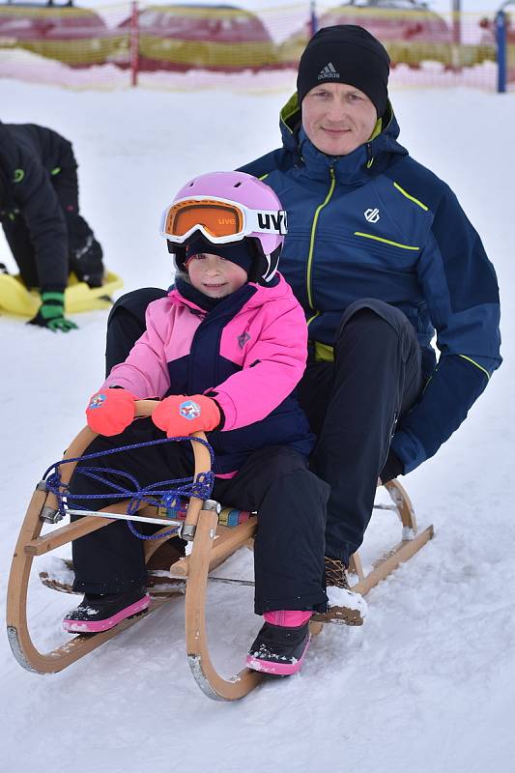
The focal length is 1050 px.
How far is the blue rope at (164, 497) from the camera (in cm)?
234.0
